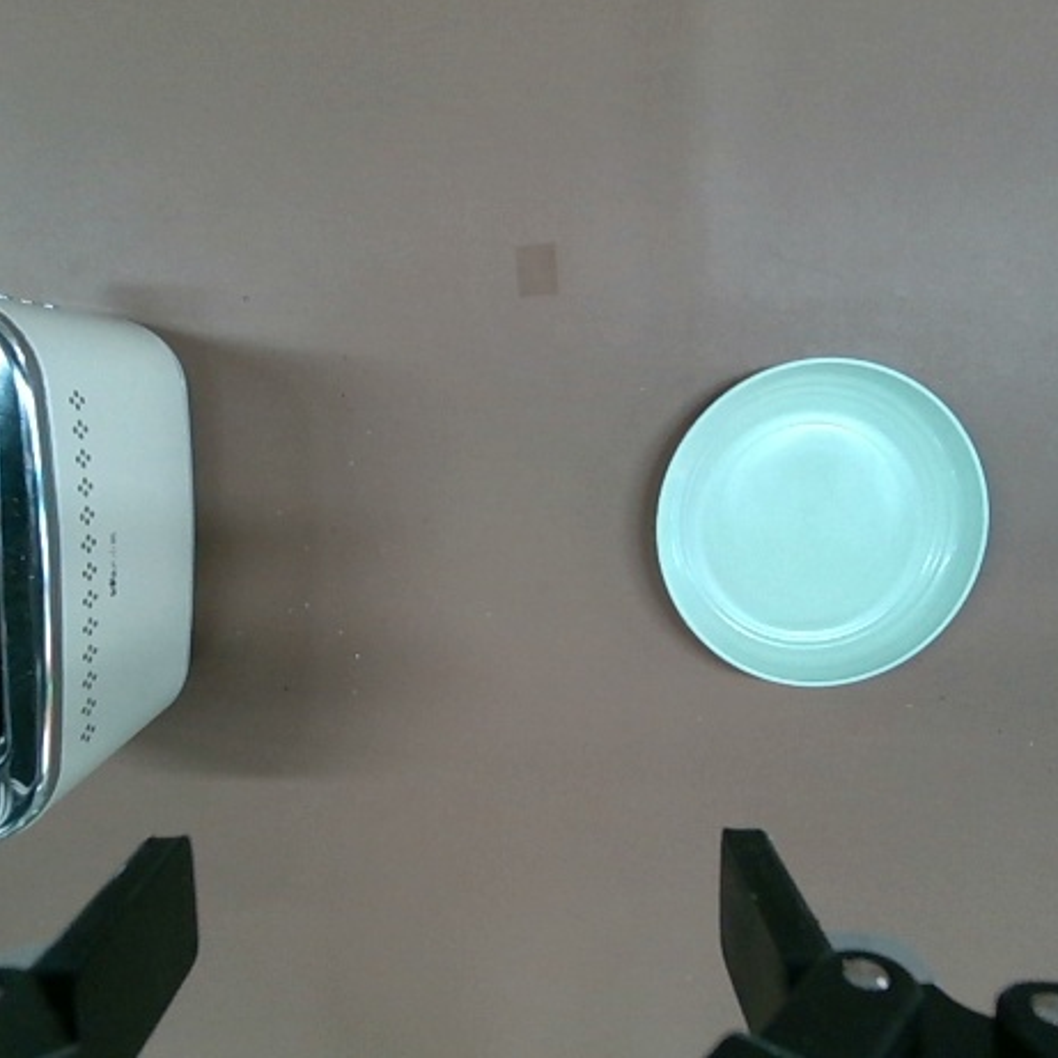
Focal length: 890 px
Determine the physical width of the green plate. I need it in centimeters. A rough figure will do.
20 cm
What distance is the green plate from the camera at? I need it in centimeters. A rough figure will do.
55 cm
